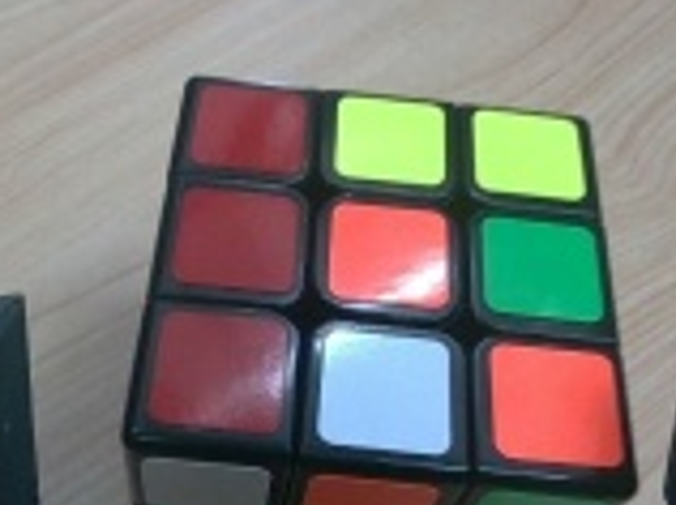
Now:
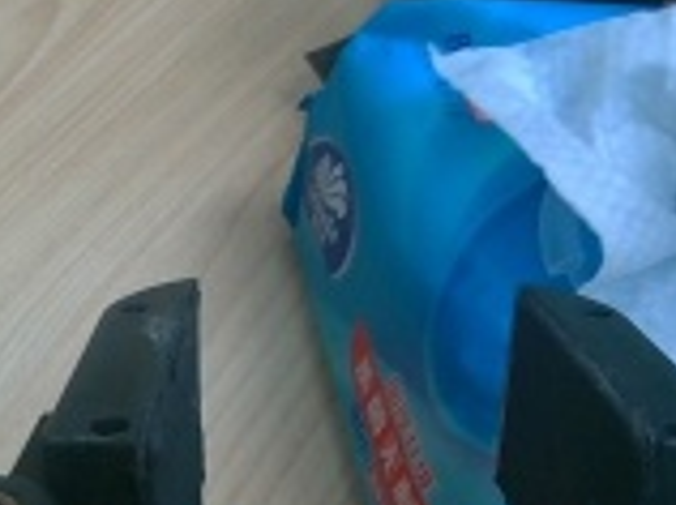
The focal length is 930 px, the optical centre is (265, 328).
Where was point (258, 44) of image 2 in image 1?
out of view
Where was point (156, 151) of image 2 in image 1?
out of view
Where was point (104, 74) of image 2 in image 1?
out of view
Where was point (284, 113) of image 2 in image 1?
out of view
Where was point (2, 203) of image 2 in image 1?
out of view
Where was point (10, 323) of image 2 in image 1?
out of view
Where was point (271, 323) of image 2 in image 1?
out of view
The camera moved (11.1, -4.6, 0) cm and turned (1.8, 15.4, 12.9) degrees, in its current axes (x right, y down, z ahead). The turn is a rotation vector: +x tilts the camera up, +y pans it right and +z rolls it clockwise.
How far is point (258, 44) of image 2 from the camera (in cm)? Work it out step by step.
In image 1: out of view, so can't triangulate
Estimated depth ≈ 30.2 cm
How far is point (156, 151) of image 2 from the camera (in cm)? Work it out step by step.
In image 1: out of view, so can't triangulate
Estimated depth ≈ 26.6 cm
